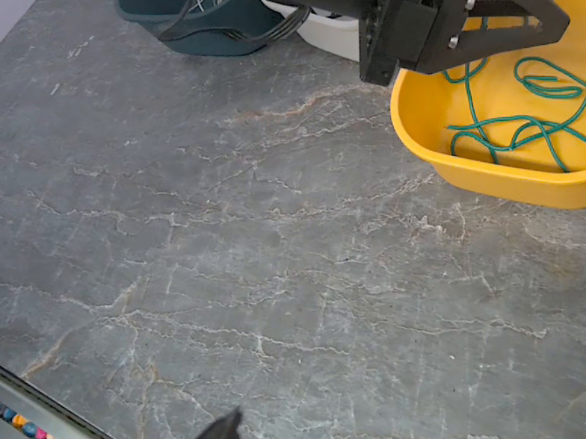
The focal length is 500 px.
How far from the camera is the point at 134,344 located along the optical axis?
0.445 meters

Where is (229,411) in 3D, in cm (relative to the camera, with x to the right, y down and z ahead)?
(-3.4, 11.6, 37.8)

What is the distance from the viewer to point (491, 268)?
1.020ft

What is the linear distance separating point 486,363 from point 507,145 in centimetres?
13.7

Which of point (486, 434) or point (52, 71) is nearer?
point (486, 434)

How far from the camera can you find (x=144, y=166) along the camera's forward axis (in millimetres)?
528

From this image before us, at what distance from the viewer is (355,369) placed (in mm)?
339

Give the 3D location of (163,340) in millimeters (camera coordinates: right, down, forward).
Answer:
(-85, 81, 432)

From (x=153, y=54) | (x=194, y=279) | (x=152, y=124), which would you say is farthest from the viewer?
(x=153, y=54)

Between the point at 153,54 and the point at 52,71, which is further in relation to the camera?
the point at 52,71

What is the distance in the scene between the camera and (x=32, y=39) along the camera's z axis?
73.8 centimetres

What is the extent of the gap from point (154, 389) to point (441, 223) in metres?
0.231

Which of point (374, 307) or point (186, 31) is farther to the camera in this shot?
point (186, 31)

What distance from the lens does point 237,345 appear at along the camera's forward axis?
0.395 metres

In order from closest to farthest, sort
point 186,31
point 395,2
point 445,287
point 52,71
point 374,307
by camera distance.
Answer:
point 395,2 → point 445,287 → point 374,307 → point 186,31 → point 52,71

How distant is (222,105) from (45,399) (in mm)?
255

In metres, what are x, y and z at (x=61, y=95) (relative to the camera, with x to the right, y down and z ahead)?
(-0.237, -0.132, 0.649)

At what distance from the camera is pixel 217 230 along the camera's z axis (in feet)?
1.473

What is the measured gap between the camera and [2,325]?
0.529 m

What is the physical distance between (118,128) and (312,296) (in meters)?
0.299

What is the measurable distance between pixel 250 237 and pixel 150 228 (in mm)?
102

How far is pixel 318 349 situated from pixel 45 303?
26.4 centimetres

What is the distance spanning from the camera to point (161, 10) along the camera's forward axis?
1.893ft
